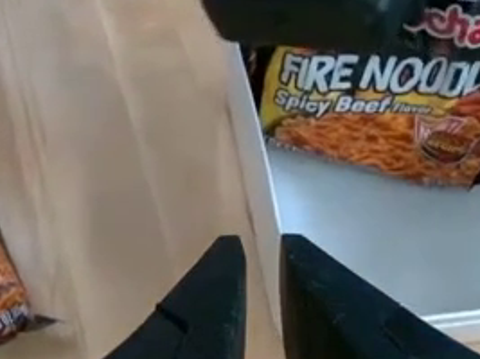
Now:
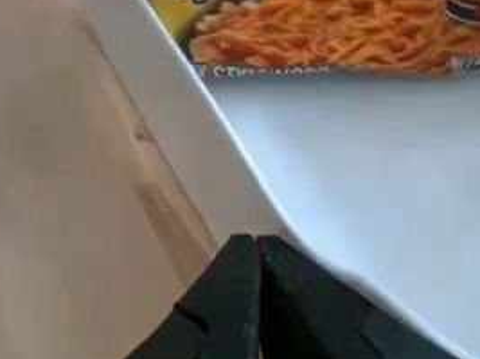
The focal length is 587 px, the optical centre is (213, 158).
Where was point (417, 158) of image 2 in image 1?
[410, 221]
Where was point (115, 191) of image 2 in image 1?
[236, 209]
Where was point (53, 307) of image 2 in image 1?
hidden
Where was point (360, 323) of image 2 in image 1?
on the gripper
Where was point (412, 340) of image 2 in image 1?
on the gripper
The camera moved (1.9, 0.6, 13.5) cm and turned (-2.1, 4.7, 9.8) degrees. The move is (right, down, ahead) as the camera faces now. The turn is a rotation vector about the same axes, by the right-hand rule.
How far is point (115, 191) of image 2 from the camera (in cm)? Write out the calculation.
Same point in image 1: (236, 209)
Lens distortion: small
Without the rotation = (236, 209) rotated by (2.1, -4.7, -9.8) degrees = (195, 187)
Disparity in x = 195 - 115 = 80 px
Pixels from centre = 195 - 213 = -18 px
Depth = (focal length * move right - pixels from centre * move ahead) / disparity = (587 * 1.9 - (-18) * 13.5) / 80 = (1115.3 - (-243)) / 80 = 1358.3 / 80 = 17.0 cm
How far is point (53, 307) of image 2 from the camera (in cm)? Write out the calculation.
Same point in image 1: hidden, so can't triangulate
Depth ~ 15.0 cm
